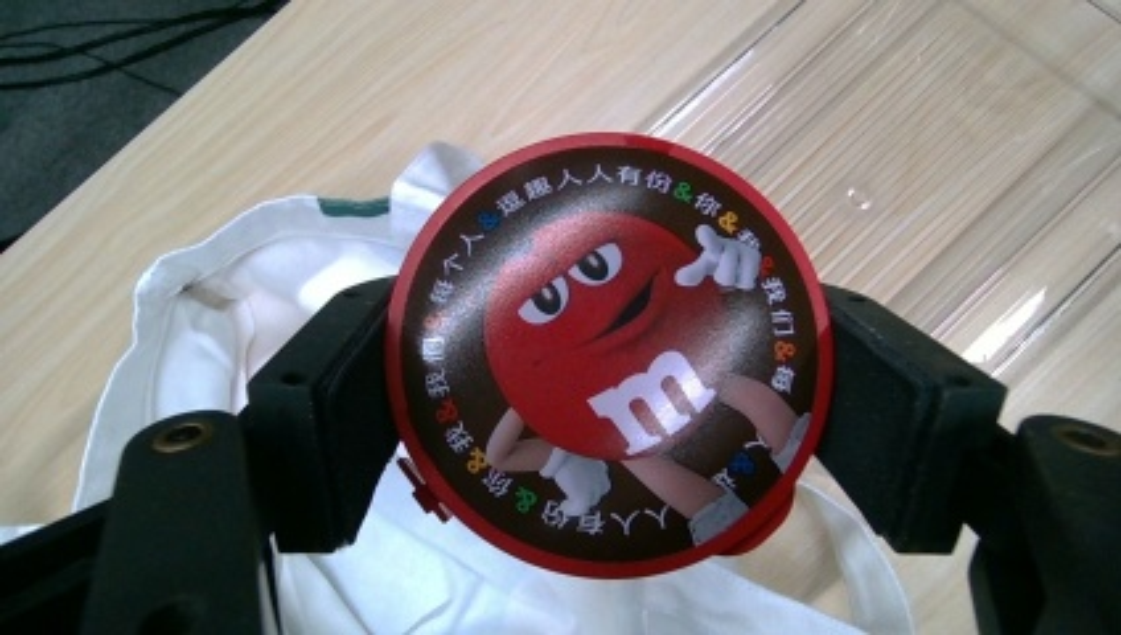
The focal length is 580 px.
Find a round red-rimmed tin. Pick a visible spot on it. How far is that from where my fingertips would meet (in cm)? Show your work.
Where the fingertips would meet: at (611, 328), depth: about 11.2 cm
Round red-rimmed tin: at (609, 374), depth: about 8.6 cm
Forward = object depth - fingertip depth = 8.6 - 11.2 = -2.6 cm
Right of the fingertips: about -0.3 cm
Down from the fingertips: about 0.6 cm
Total distance = sqrt(forward^2 + right^2 + down^2) = sqrt((-2.6)^2 + (-0.3)^2 + 0.6^2) = 2.7 cm
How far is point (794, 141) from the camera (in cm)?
31.4
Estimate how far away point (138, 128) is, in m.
1.142
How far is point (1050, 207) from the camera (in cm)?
29.2
